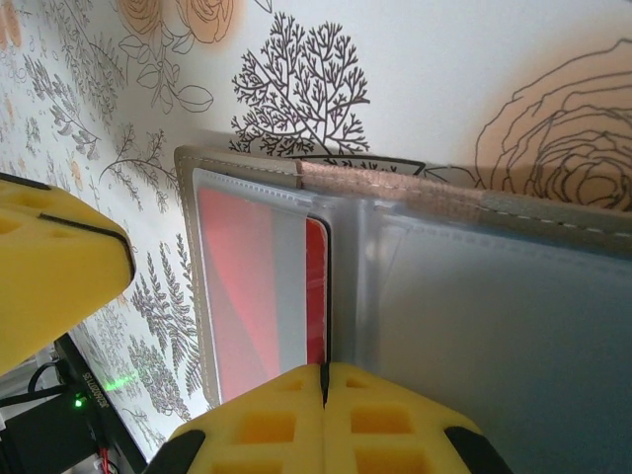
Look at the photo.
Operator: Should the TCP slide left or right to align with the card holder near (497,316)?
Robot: right
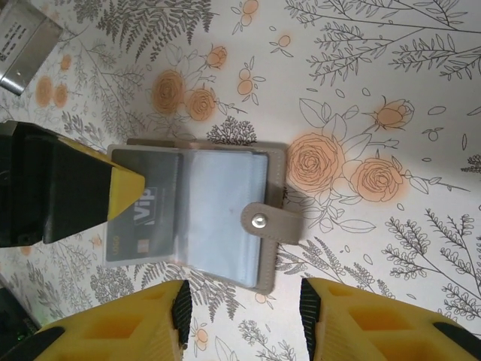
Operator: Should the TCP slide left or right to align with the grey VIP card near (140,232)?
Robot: left
